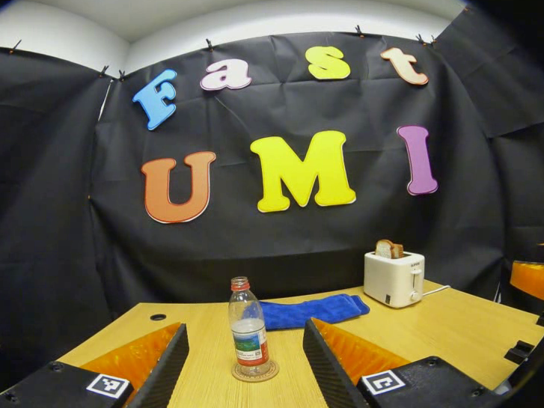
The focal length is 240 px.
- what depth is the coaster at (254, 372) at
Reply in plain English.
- From the viewpoint of this photo, the coaster at (254, 372) is 0.287 metres away.
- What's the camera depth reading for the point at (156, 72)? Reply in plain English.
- The point at (156, 72) appears at a camera distance of 0.841 metres.
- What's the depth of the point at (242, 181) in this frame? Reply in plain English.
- The camera is separated from the point at (242, 181) by 0.750 metres.
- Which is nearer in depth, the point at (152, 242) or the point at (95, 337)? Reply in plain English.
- Between the point at (152, 242) and the point at (95, 337), the lens is nearest to the point at (95, 337).
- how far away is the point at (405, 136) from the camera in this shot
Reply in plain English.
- The z-distance from the camera to the point at (405, 136) is 0.715 metres.
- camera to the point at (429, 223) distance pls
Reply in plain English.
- The depth of the point at (429, 223) is 0.706 metres.
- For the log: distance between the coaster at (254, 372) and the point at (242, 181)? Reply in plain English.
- Measured in 3D, the distance from the coaster at (254, 372) to the point at (242, 181) is 0.607 metres.
